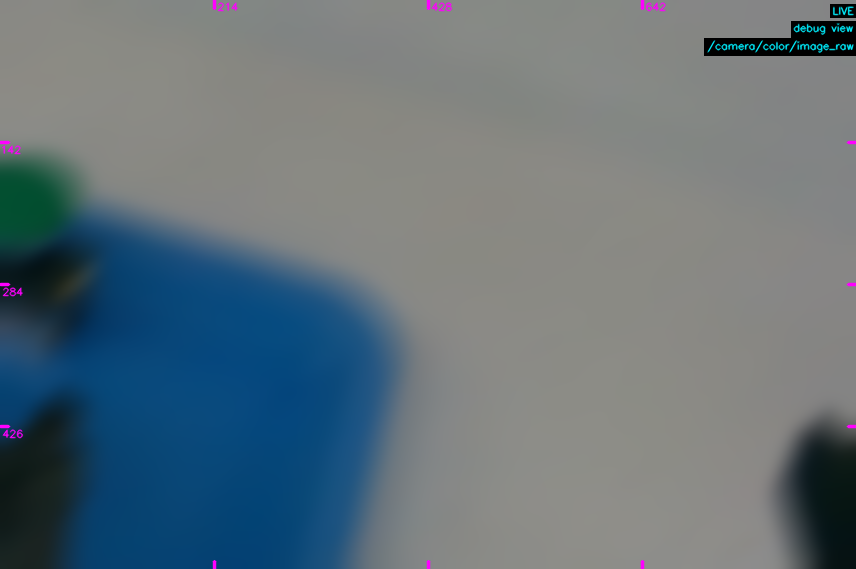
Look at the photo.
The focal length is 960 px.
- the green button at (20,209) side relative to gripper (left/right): left
